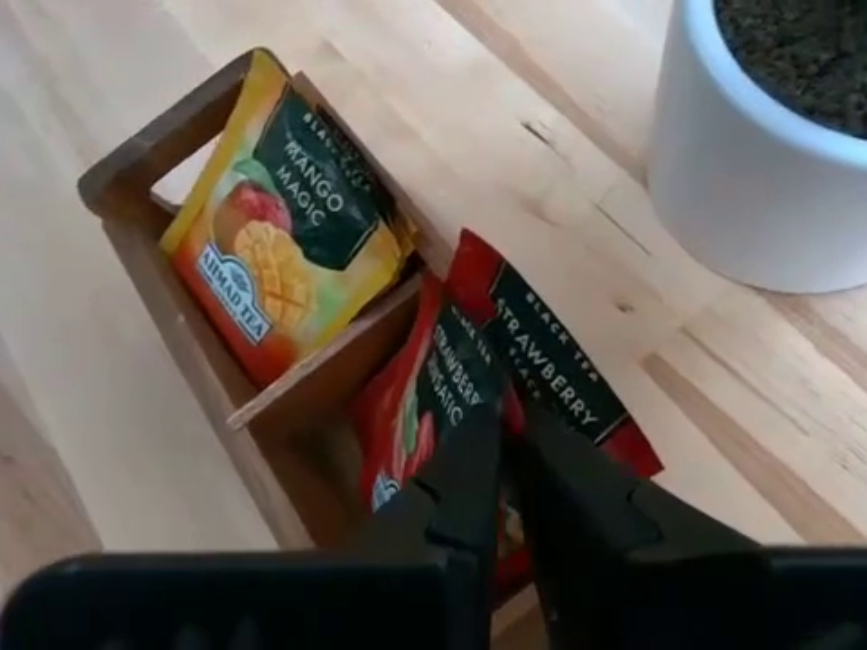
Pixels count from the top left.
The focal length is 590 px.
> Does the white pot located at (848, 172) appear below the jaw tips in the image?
No
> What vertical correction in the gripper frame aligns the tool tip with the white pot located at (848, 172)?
44 mm up
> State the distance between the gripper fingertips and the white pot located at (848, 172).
About 83 mm
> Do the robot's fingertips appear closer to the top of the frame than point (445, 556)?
Yes
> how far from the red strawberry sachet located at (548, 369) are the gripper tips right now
About 13 mm
